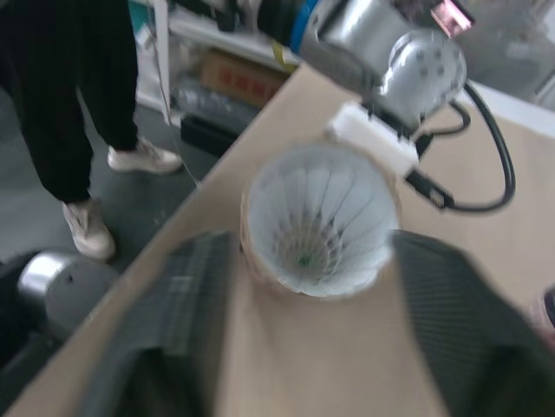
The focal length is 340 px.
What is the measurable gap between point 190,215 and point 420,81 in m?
0.199

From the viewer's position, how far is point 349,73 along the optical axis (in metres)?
0.242

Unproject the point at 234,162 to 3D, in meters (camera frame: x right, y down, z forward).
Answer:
(-0.043, -0.047, 0.335)

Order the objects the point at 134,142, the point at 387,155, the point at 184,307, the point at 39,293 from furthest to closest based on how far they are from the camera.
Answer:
1. the point at 134,142
2. the point at 39,293
3. the point at 387,155
4. the point at 184,307

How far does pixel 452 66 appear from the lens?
21.4cm

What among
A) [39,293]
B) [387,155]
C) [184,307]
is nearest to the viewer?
[184,307]

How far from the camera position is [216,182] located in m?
0.312

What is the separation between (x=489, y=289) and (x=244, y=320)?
0.686 ft

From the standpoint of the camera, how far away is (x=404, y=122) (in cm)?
22.6

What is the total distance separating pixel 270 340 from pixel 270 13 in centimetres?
24.1

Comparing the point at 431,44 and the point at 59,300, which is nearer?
the point at 431,44

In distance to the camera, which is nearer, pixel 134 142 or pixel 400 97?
pixel 400 97

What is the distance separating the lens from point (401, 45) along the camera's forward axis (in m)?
0.224

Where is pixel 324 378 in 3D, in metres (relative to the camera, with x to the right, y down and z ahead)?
(0.033, 0.120, 0.241)

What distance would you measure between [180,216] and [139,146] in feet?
3.648

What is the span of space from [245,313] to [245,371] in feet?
0.138

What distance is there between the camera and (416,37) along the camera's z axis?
22.0 cm

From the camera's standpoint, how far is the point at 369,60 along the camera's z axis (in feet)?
0.754

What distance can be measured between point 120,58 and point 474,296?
3.469 feet

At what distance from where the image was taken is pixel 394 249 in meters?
0.096

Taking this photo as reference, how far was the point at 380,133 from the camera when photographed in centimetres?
19.4

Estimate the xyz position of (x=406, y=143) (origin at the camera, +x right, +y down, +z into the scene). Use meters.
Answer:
(0.074, -0.039, 0.197)

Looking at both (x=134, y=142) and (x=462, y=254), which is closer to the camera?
(x=462, y=254)
